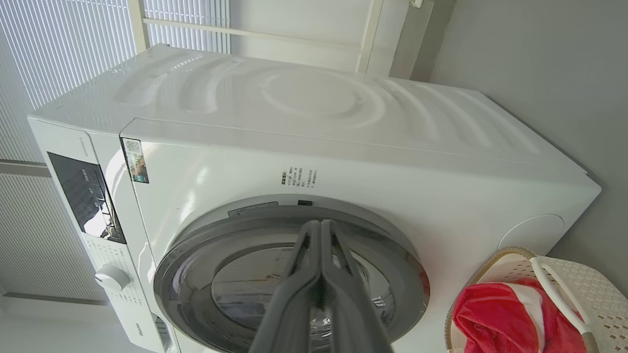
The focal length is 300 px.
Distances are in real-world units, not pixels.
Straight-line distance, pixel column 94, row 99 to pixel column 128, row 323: 46 centimetres.
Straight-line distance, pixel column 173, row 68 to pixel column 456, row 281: 66 centimetres.
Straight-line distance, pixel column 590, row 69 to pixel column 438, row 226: 37 centimetres.
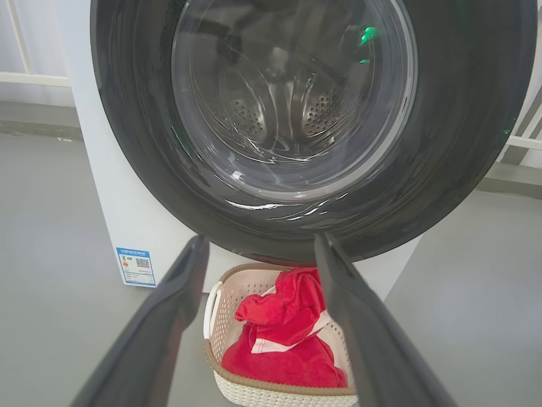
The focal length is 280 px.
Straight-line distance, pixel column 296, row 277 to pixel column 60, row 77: 131 centimetres.
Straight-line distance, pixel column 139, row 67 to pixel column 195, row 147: 13 centimetres.
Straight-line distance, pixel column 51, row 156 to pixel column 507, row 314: 154 centimetres.
